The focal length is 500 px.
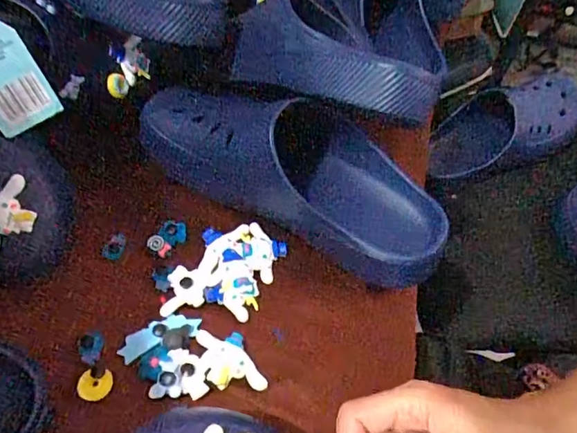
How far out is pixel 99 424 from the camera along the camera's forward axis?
1.150ft

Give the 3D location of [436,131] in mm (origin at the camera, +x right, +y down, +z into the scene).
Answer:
(237, -136, 798)

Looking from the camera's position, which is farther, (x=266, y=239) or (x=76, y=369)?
(x=266, y=239)

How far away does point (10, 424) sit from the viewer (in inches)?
12.88

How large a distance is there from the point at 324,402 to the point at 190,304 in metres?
0.131

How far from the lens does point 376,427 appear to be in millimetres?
281

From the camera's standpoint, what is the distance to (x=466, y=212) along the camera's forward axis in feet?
2.332

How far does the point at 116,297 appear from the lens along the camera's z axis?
0.410m

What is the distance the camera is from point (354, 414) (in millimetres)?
283

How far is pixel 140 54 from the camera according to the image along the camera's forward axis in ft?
1.724

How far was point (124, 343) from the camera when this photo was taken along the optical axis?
39.0 cm

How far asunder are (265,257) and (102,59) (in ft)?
0.842

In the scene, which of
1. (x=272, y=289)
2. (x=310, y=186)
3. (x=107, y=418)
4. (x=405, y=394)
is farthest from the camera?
(x=310, y=186)

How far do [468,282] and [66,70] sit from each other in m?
0.558

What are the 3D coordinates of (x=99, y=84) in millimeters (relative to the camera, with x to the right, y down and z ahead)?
(-185, -130, 492)

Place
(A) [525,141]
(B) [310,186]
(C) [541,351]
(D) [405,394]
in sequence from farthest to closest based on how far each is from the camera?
(A) [525,141] → (C) [541,351] → (B) [310,186] → (D) [405,394]

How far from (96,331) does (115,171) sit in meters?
0.168

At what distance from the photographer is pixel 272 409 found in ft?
1.185

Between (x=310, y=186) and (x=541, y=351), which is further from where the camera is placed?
(x=541, y=351)

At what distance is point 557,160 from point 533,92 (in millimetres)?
124

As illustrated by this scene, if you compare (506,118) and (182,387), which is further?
(506,118)

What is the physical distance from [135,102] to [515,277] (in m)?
0.524

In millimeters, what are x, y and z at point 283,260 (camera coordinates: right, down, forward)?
(-5, 39, 441)
